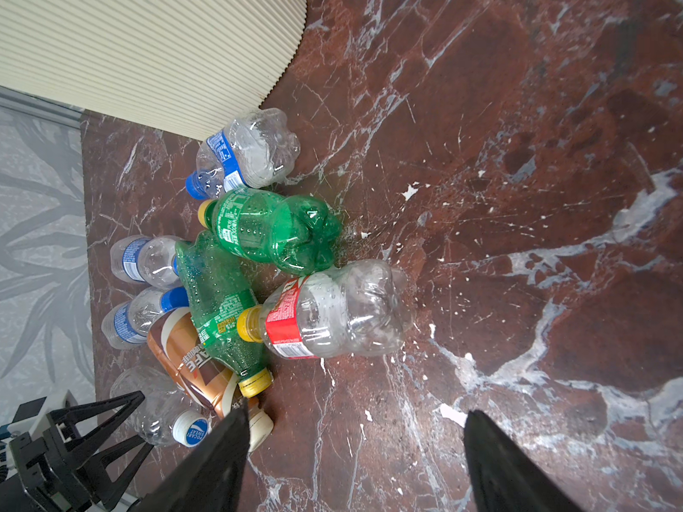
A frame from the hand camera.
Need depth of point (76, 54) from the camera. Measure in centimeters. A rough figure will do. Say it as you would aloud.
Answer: Twenty-one centimetres.
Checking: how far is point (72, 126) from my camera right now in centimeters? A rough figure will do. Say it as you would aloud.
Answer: Seventy centimetres.
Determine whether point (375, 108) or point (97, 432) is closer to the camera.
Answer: Point (375, 108).
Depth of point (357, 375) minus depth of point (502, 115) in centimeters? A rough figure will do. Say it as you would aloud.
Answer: Six centimetres.
